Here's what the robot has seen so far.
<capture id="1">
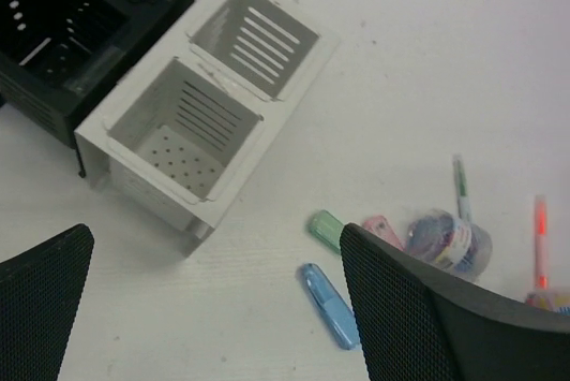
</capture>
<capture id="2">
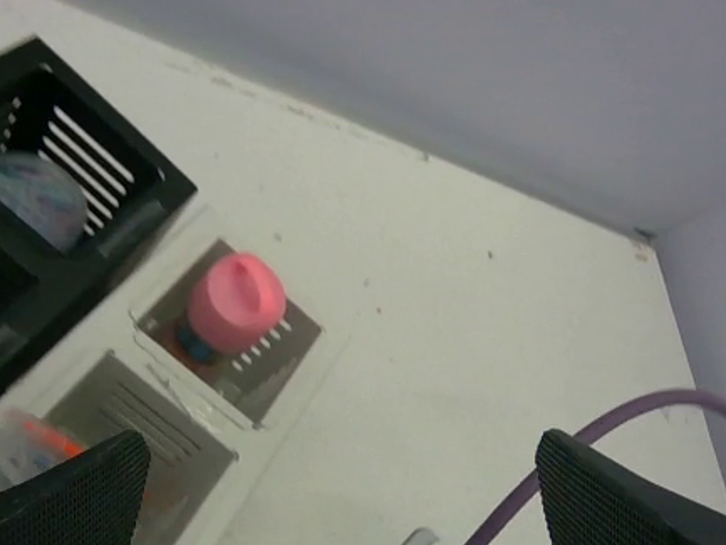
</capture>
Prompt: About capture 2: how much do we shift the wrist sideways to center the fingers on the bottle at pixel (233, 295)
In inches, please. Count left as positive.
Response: 2.2

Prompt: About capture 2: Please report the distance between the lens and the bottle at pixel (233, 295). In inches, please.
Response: 12.2

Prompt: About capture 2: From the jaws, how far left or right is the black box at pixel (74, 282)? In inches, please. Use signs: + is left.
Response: 4.8

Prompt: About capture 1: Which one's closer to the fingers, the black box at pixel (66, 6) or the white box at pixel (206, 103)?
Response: white box

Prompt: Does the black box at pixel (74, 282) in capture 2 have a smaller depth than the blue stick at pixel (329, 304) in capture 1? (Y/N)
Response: Y

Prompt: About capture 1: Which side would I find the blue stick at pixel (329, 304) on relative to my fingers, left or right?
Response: right

